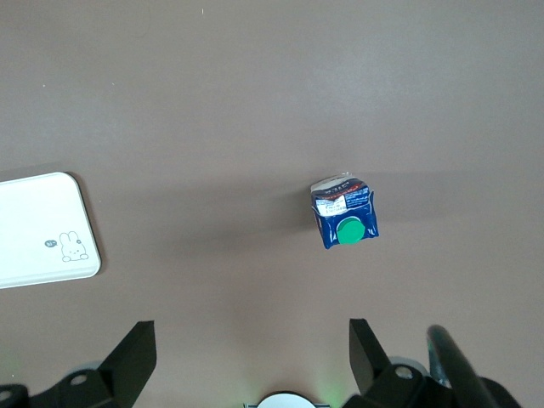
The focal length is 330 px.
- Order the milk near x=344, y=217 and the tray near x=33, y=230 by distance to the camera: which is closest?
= milk
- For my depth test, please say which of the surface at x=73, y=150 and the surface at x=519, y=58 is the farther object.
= surface at x=73, y=150
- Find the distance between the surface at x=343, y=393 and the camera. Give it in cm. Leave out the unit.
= 68.9
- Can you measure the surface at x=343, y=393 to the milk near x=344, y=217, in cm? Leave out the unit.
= 48.6
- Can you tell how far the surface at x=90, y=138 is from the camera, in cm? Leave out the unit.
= 61.8
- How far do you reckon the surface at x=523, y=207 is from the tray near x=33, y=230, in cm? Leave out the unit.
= 93.2
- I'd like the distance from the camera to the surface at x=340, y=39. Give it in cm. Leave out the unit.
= 53.4
